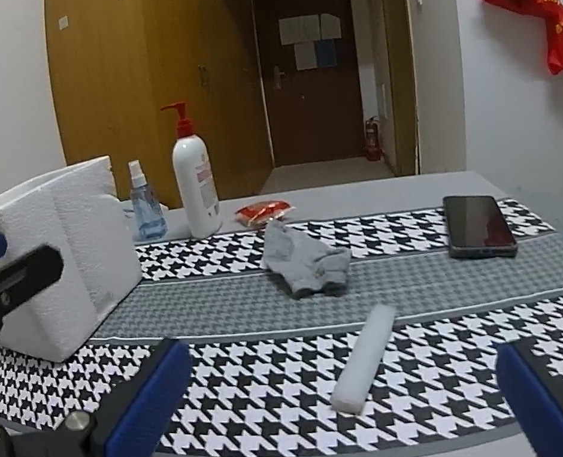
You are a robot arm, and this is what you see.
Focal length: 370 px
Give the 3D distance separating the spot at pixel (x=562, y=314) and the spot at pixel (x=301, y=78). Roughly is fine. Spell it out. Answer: three hundred eighty-nine centimetres
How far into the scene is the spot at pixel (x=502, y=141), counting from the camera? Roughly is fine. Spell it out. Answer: one hundred twenty-six centimetres
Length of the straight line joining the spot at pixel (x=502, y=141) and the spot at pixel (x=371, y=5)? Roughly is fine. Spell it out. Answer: two hundred fifty-four centimetres
